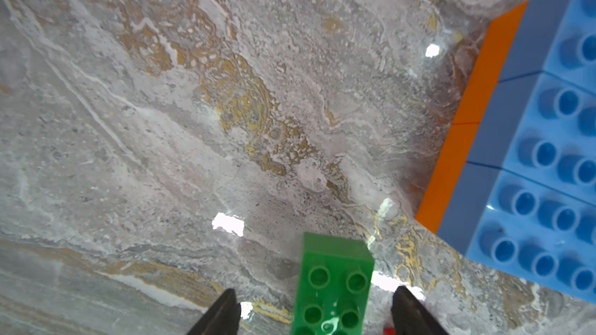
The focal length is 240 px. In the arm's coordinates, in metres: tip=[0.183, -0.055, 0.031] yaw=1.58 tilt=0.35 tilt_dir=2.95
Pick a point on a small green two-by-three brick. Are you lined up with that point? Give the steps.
Small green two-by-three brick: pixel (333, 267)
Where the gripper would land: (316, 289)
Offset right in the picture ≈ 0.007 m
Offset up in the picture ≈ 0.009 m
Picture right, in the arm's axes = (cos(yaw), sin(yaw)) = (cos(1.58), sin(1.58)) = (-0.009, 1.000)
Picture up, in the arm's axes = (-sin(yaw), cos(yaw)) = (-1.000, -0.009)
Move = offset right * picture right + offset up * picture up = 0.007 * (-0.009, 1.000) + 0.009 * (-1.000, -0.009) = (-0.009, 0.007) m
Goal = tip + move = (0.183, -0.055) + (-0.009, 0.007) = (0.174, -0.048) m
Distance to move = sqrt((-0.009)^2 + 0.007^2) = 0.011 m
Lined up (within 0.02 m)? 0.011 < 0.02, so yes
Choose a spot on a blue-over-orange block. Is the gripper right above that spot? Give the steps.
Blue-over-orange block: pixel (564, 133)
Where the gripper would land: (316, 289)
Offset right in the picture ≈ 0.082 m
Offset up in the picture ≈ 0.062 m
Picture right, in the arm's axes = (cos(yaw), sin(yaw)) = (cos(1.58), sin(1.58)) = (-0.009, 1.000)
Picture up, in the arm's axes = (-sin(yaw), cos(yaw)) = (-1.000, -0.009)
Move = offset right * picture right + offset up * picture up = 0.082 * (-0.009, 1.000) + 0.062 * (-1.000, -0.009) = (-0.063, 0.081) m
Goal = tip + move = (0.183, -0.055) + (-0.063, 0.081) = (0.120, 0.026) m
Distance to move = sqrt((-0.063)^2 + 0.081^2) = 0.103 m
Lined up (within 0.02 m)? 0.103 >= 0.02, so no
